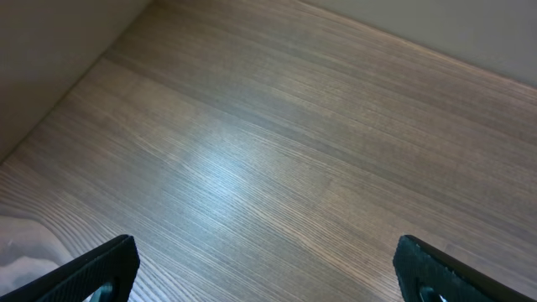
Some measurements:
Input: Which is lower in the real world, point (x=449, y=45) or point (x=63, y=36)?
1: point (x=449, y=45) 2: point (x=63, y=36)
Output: 1
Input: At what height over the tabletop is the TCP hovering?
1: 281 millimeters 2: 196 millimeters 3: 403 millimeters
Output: 1
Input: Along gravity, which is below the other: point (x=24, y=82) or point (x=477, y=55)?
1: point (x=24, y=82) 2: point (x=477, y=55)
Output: 2
